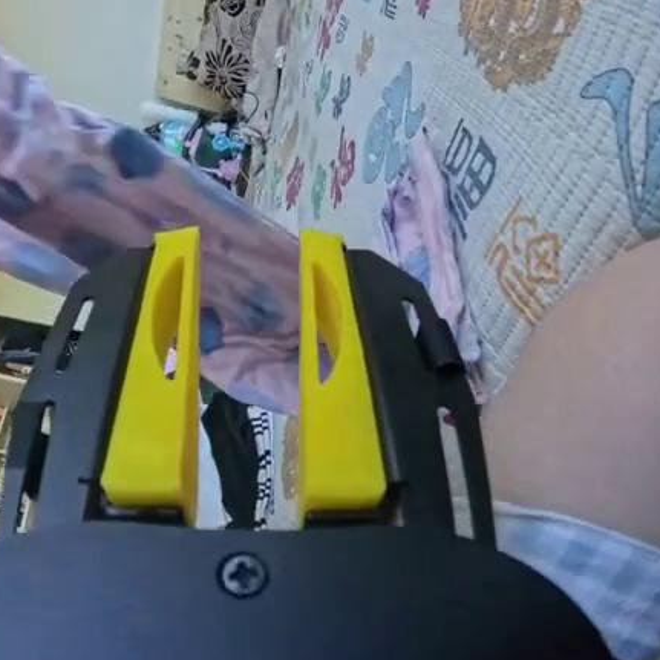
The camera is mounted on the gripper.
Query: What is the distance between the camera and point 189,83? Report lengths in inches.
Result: about 71.4in
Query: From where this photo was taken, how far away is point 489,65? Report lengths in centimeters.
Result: about 25.6cm
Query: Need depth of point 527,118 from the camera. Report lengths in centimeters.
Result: about 22.6cm
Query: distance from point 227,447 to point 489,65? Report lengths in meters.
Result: about 0.733m
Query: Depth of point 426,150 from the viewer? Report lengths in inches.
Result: about 13.3in
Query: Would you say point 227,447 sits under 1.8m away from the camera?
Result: yep
